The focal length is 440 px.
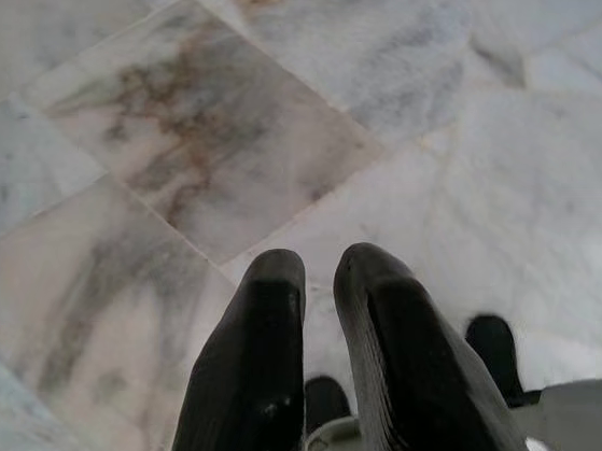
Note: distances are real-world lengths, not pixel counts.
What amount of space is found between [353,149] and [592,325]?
17.87 inches

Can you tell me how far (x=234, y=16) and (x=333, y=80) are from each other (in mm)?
211

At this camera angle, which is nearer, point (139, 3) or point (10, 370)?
point (10, 370)

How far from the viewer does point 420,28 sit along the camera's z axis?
772 mm

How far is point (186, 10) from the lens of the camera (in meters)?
0.78

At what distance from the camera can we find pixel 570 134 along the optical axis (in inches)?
29.04

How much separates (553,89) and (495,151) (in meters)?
0.16

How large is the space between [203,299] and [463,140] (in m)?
0.49

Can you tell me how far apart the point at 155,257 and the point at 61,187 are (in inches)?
7.81

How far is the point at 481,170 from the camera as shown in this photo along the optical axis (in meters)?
0.72

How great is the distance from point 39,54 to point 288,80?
485 mm

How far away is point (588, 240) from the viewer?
27.37 inches

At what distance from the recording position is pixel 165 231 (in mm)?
679

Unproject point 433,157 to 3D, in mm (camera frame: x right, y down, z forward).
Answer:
(216, -110, 722)

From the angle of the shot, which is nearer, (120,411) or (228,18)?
(120,411)

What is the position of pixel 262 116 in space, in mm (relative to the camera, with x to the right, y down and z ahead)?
(-65, -179, 724)

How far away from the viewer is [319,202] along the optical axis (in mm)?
698

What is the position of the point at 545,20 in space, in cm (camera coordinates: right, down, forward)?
(44.0, -36.8, 80.1)

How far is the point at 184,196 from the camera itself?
691 millimetres

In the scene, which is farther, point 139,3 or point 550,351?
point 139,3

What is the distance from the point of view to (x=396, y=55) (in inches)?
29.83
